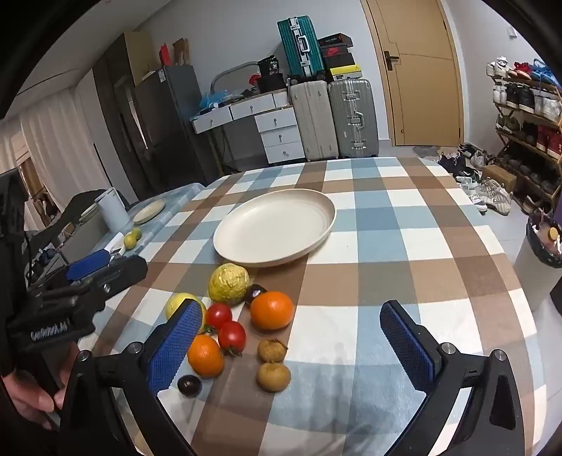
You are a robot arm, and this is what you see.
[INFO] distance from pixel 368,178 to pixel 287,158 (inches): 62
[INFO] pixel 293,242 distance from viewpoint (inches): 13
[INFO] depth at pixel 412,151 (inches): 73
